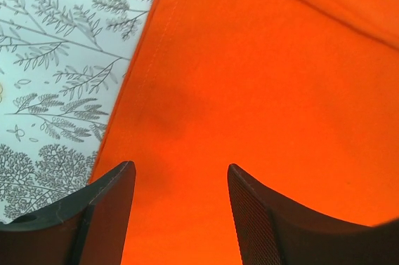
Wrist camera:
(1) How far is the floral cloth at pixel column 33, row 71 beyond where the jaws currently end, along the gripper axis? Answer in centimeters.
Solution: roughly 8.0 centimeters
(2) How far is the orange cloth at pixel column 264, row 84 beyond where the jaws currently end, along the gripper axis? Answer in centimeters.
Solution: roughly 8.0 centimeters
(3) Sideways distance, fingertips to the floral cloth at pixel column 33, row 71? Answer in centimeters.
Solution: left 10.6 centimeters
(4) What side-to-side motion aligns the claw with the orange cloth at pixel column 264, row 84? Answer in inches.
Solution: right 2.5 inches
